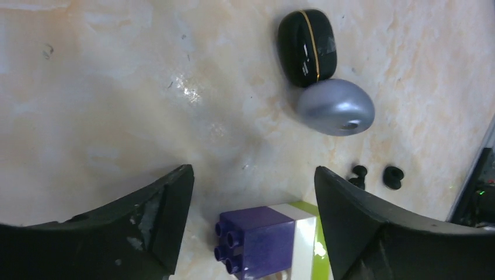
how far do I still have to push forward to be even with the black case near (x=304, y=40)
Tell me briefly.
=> Approximately 3.0 inches.
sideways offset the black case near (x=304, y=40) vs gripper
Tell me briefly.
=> From here, 1.4 inches right.
